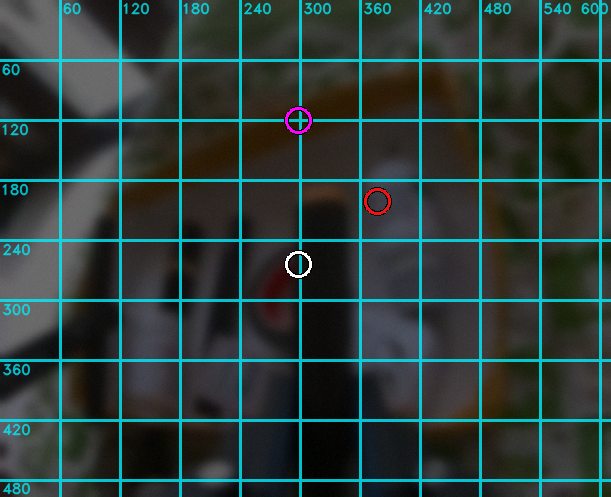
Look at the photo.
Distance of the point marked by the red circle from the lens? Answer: 0.224 metres
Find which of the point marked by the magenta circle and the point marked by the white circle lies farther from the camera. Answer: the point marked by the magenta circle
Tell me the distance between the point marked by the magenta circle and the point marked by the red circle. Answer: 0.092 metres
